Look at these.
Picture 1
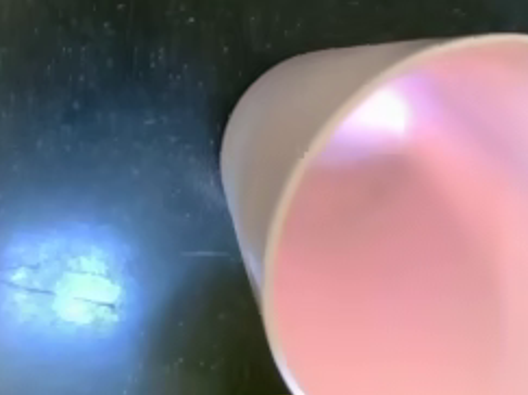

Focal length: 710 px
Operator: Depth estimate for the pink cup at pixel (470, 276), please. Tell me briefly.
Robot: Approximately 6.9 in.
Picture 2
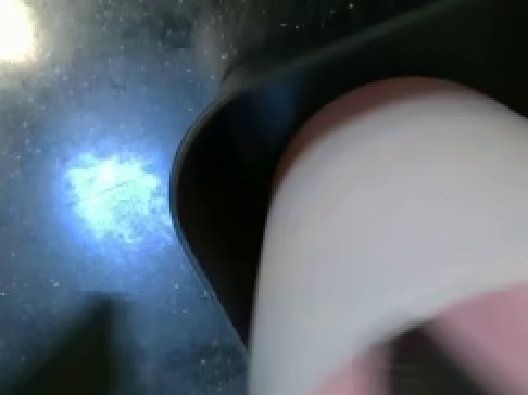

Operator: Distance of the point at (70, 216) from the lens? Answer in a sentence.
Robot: It's about 6.7 in away.
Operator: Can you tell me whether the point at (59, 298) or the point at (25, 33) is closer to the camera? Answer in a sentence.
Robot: That would be the point at (25, 33).
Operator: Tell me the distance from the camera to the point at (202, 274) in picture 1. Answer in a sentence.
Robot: The depth is 8.0 in.
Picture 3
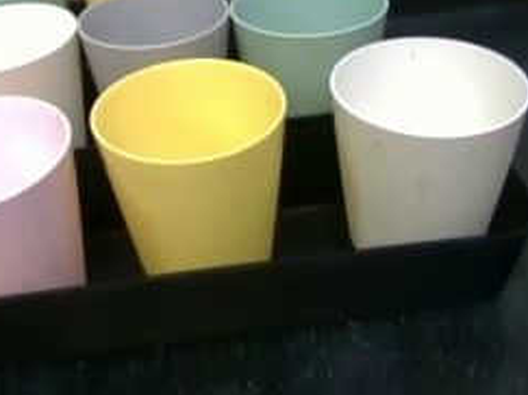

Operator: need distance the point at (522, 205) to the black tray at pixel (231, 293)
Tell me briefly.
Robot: 5.0 in
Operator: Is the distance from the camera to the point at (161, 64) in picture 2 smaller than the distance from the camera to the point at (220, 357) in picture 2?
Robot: yes
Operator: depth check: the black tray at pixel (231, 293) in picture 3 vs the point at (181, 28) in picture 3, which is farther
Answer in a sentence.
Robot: It would be the point at (181, 28) in picture 3.
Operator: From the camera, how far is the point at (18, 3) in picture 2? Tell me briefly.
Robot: 5.8 in, roughly.
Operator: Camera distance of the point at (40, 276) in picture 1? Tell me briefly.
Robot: 7.5 in, roughly.
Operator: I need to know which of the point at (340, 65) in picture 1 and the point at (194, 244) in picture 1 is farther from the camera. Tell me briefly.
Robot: Probably the point at (194, 244) in picture 1.
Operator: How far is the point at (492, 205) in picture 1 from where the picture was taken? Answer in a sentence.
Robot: It's about 6.9 in away.
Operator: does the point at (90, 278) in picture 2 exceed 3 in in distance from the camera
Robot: yes
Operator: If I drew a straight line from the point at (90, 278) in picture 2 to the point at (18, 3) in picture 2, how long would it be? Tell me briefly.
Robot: Best guess: 2.8 in.
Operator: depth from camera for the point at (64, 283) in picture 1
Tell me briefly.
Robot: About 7.6 in from the camera.
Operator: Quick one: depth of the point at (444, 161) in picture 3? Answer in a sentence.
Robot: That's 10.2 in.
